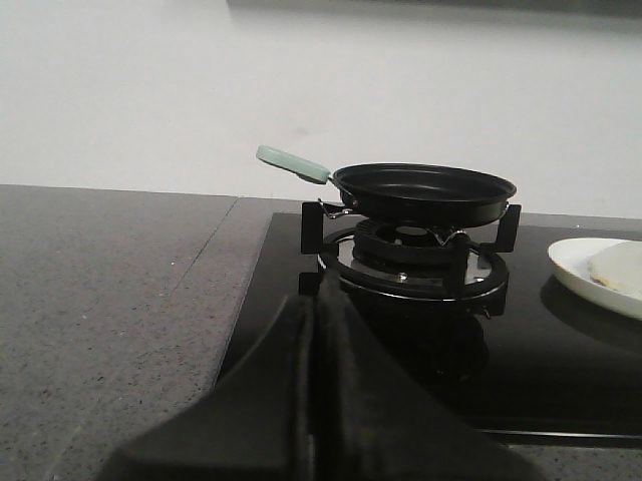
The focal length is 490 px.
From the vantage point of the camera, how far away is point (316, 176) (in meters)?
0.406

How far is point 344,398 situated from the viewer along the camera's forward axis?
0.078 meters

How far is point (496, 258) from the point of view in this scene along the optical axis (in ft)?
1.612

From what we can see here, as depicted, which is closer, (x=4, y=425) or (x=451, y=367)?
(x=4, y=425)

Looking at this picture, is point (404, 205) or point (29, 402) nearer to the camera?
point (29, 402)

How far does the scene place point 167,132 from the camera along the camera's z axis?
28.38 inches

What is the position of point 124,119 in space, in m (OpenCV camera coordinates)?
(-0.284, -0.142, 0.714)

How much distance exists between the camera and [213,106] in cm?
71.0

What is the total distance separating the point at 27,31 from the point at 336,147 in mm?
452

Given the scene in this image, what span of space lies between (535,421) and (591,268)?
28.0 cm

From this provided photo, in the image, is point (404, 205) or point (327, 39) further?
point (327, 39)

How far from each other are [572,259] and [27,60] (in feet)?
2.404

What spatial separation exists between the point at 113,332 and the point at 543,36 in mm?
654

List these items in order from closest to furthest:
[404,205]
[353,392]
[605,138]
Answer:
[353,392], [404,205], [605,138]

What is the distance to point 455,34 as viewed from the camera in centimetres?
68.2

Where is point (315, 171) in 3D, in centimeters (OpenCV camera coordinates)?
(-0.5, -3.8, 40.5)

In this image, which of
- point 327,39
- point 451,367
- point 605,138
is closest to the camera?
point 451,367

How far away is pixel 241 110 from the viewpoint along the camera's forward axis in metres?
0.712

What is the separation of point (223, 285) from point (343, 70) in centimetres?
39.5

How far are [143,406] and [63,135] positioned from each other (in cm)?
57.6

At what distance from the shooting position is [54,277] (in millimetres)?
428

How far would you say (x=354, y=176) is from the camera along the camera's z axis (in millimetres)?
514

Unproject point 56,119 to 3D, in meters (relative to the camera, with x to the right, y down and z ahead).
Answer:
(-0.381, -0.142, 0.713)
